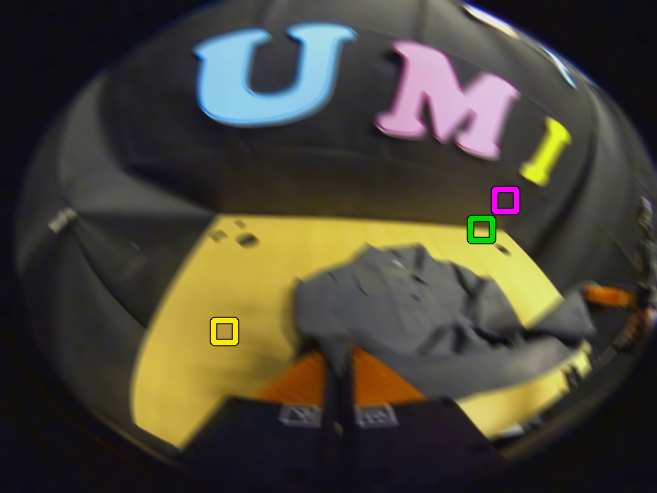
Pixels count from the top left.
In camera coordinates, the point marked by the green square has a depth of 68.2 cm.
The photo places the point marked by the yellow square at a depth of 34.1 cm.
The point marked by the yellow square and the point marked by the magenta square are 84.5 cm apart.
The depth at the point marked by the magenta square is 51.6 cm.
